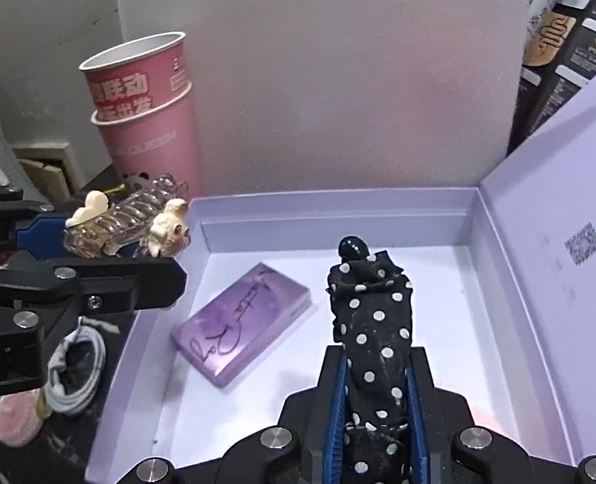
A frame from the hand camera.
the depth at the spot at column 193, row 454?
=> About 214 millimeters
If I drew a straight line from the spot at column 322, row 143 to the spot at column 176, row 335, how long would it be?
=> About 175 millimeters
Looking at this photo, what's the depth of the spot at column 461, row 409?
=> About 85 millimeters
How long would a straight line from the spot at column 123, row 444 to the spot at column 193, row 454 be?
=> About 45 millimeters
Out of the spot at column 475, row 313 and the spot at column 84, row 143, which one is the farther away?
=> The spot at column 84, row 143
Is the spot at column 322, row 143 more in the foreground than the spot at column 123, row 444?
=> No
What depth does the camera see the spot at column 176, row 335 at?
=> About 265 millimeters
What distance separates the spot at column 84, row 143 from the spot at column 461, row 409?
=> About 990 millimeters
